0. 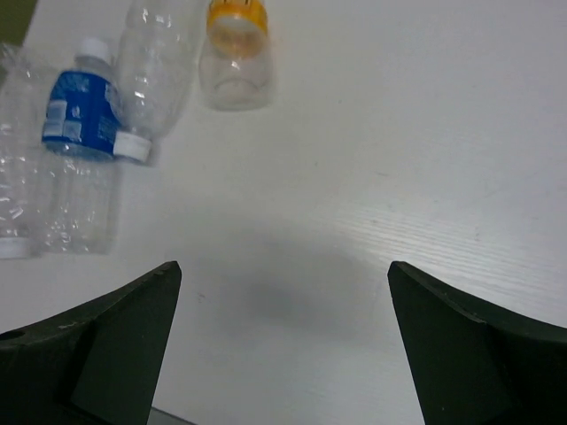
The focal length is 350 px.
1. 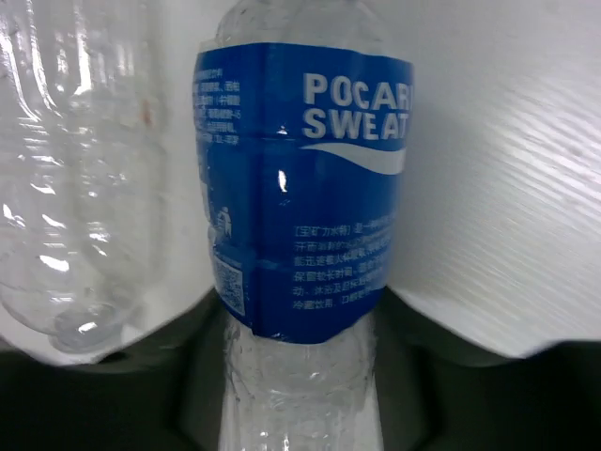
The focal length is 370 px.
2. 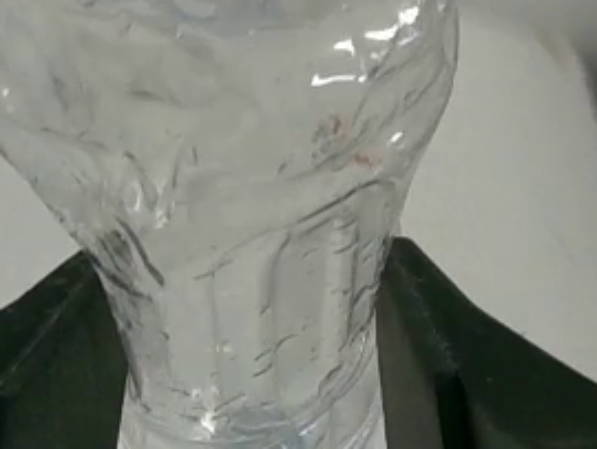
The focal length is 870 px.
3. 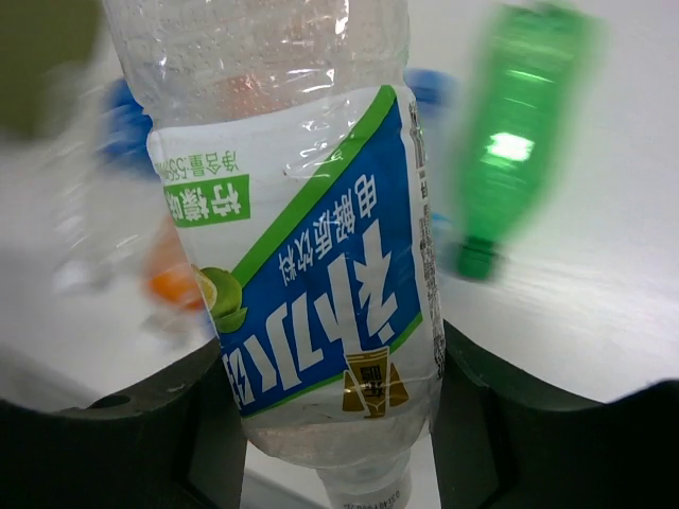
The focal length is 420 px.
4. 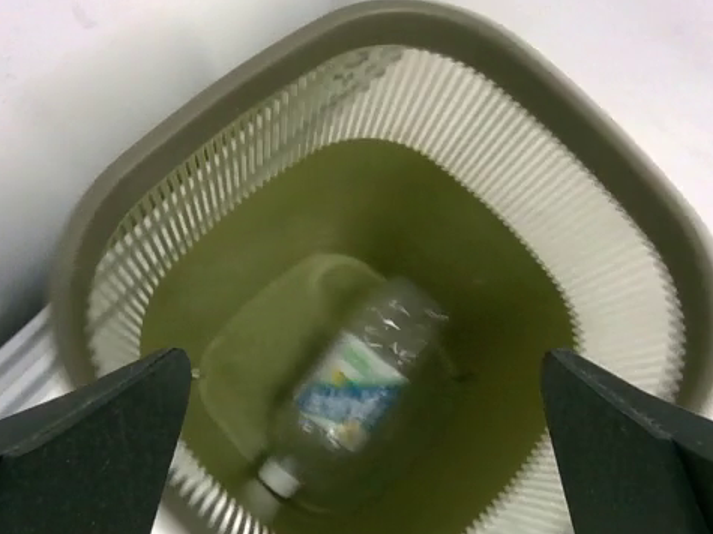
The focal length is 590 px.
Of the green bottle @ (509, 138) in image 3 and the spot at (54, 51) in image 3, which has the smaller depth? The green bottle @ (509, 138) in image 3
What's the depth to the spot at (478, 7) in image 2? 0.912 m
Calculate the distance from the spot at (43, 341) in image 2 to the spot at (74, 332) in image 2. 0.011 m
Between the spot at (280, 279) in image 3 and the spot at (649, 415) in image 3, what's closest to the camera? The spot at (649, 415) in image 3
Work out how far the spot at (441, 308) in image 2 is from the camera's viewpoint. 0.108 m
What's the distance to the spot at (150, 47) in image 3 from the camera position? 0.087 m
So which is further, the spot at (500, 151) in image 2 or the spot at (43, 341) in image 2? The spot at (500, 151) in image 2
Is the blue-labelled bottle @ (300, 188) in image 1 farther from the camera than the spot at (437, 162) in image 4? Nope
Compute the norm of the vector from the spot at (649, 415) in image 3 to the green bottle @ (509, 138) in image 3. 0.233 m
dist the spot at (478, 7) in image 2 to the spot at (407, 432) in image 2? 0.862 m
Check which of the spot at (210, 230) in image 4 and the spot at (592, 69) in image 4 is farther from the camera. The spot at (592, 69) in image 4
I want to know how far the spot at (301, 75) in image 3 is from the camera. 0.088 m
